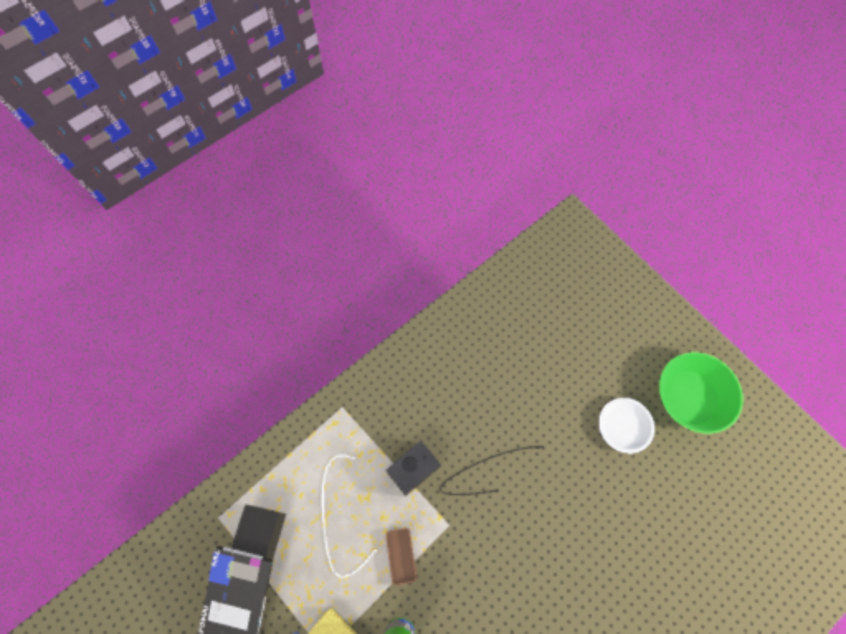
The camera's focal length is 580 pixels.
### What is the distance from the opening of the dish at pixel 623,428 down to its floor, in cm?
1.6 cm

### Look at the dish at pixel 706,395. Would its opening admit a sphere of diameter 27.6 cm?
no

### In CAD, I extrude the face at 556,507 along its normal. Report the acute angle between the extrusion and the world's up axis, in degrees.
0°

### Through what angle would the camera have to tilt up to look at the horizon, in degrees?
70°

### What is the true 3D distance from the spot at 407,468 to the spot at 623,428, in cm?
39.5 cm

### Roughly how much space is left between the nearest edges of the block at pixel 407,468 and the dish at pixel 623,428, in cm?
29.0 cm

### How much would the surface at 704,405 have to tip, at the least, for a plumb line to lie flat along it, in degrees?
90°

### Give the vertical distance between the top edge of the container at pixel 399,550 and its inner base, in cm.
1.2 cm

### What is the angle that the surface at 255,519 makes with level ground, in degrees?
0°

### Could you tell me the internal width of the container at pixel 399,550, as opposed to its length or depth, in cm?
3.7 cm

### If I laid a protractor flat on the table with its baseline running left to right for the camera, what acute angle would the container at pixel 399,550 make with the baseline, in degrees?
81°

